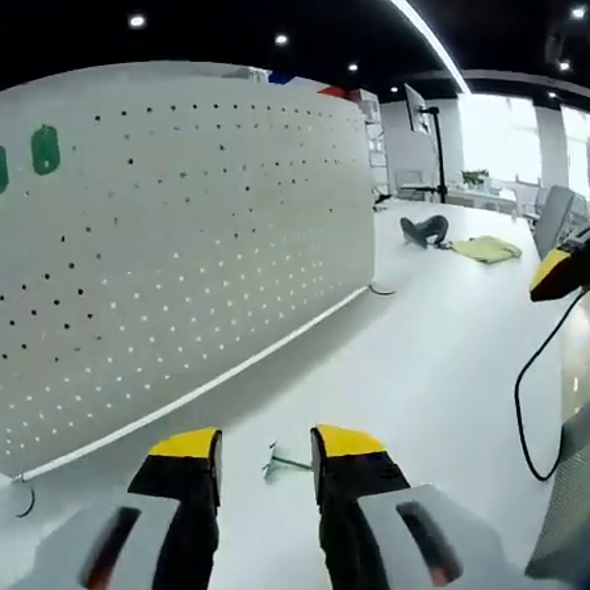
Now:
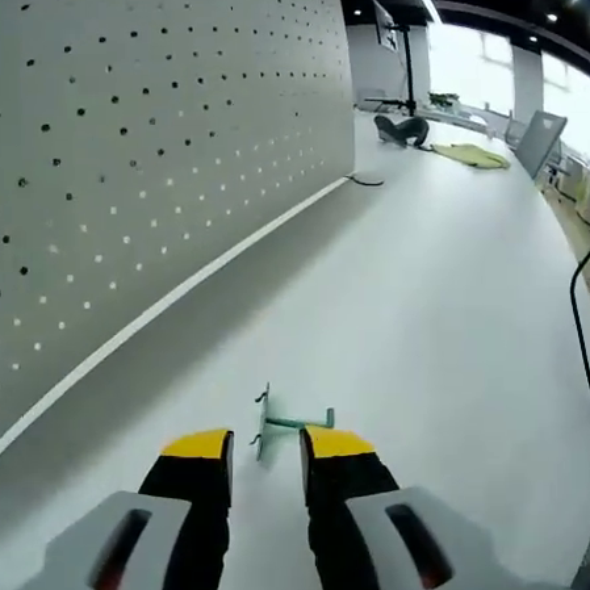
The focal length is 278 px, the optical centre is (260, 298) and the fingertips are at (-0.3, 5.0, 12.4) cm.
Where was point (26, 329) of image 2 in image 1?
[97, 378]
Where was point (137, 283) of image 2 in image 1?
[180, 361]
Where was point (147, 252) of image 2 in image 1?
[191, 343]
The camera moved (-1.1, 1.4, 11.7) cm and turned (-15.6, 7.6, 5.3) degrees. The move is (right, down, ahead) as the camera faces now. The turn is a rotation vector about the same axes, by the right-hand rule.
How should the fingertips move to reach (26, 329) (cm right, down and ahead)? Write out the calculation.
Match in image 1: (97, 378)
Lens distortion: too large to triangulate
Depth: about 14.4 cm
Right of the camera: about -16.6 cm
Down from the camera: about 2.1 cm
From the fingertips = (right, down, depth) - fingertips = (-16.6, 2.1, 14.4) - (-0.3, 5.0, 12.4) = (-16.3, -2.9, 2.0) cm
Would closing now pinch that exact spot? no
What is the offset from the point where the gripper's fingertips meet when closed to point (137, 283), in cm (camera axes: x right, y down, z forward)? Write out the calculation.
Match in image 1: (180, 361)
Lens distortion: too large to triangulate
Depth: about 20.9 cm
Right of the camera: about -10.0 cm
Down from the camera: about -1.3 cm
From the fingertips = (right, down, depth) - fingertips = (-10.0, -1.3, 20.9) - (-0.3, 5.0, 12.4) = (-9.7, -6.3, 8.5) cm
Would closing now pinch that exact spot? no
